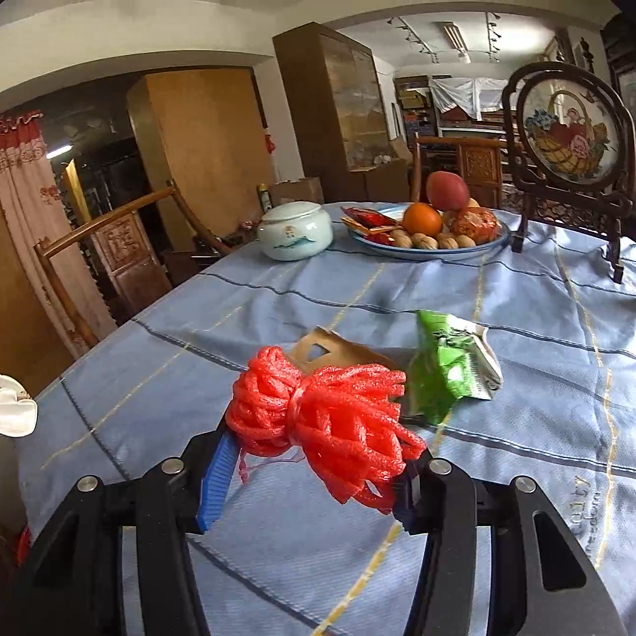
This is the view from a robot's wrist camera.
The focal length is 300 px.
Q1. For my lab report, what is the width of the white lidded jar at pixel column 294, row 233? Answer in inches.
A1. 5.2 in.

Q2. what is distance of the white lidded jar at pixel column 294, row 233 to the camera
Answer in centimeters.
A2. 47.9 cm.

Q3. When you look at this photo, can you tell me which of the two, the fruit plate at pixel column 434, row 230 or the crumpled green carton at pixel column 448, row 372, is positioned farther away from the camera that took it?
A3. The fruit plate.

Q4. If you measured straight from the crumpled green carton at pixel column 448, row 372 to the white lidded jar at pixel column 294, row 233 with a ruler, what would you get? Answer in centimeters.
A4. 37.1 cm.

